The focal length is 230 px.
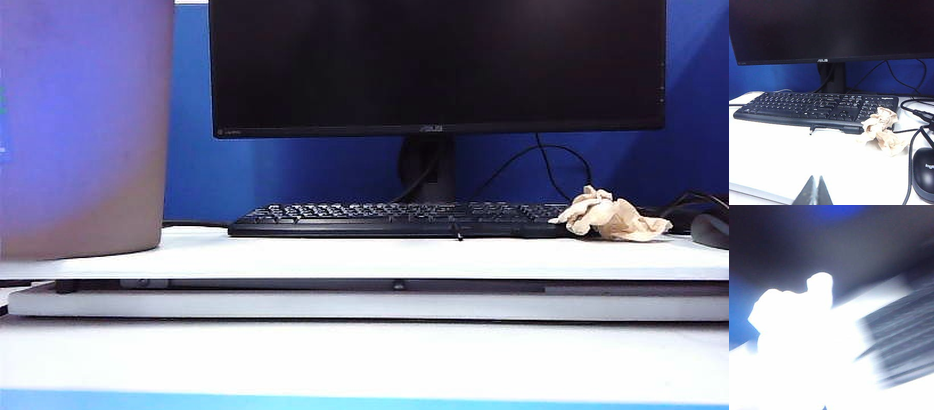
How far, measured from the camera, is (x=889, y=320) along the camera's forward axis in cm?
43.9

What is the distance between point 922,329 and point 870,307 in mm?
131

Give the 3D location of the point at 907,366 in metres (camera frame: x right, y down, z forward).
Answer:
(0.130, 0.101, 0.396)

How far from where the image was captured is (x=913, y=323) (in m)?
0.413

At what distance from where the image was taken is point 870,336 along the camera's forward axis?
45.1cm

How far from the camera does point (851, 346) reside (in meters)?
0.494

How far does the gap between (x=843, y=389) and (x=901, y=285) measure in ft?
0.777

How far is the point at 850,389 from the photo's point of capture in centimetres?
45.8

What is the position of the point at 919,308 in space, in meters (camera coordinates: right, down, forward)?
(0.158, 0.001, 0.416)

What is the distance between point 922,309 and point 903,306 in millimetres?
36

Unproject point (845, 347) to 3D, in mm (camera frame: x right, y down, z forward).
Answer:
(31, 86, 502)

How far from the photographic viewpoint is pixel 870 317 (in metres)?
0.464

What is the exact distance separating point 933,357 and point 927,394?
62mm

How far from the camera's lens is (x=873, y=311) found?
1.571 feet

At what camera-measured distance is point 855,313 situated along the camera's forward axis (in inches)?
20.48

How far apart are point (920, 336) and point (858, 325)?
0.451 ft

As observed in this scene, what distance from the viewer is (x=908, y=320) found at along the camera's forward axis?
41.9cm
